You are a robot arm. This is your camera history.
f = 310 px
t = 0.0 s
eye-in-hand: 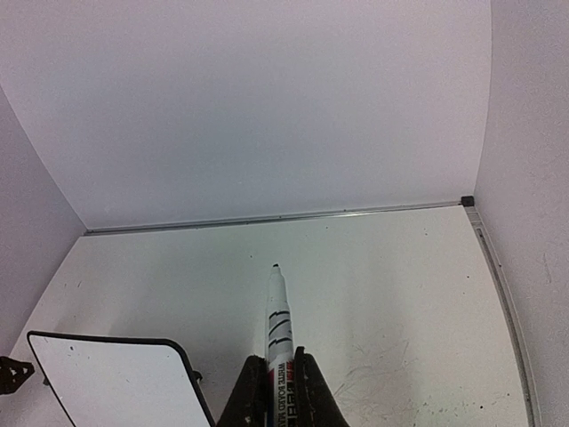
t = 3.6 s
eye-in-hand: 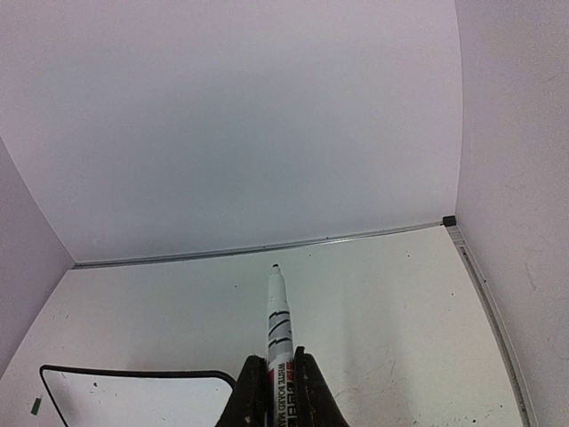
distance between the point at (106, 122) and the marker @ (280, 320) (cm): 65
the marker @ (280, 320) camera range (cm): 11
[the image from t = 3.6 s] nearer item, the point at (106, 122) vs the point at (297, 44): point at (297, 44)
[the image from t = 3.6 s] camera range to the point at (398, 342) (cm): 43
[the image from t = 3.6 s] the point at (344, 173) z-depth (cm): 60
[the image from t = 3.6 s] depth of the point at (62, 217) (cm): 78
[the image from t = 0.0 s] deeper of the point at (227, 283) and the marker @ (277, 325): point at (227, 283)
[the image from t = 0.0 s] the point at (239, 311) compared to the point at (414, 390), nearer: point at (414, 390)
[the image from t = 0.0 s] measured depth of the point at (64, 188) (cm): 80
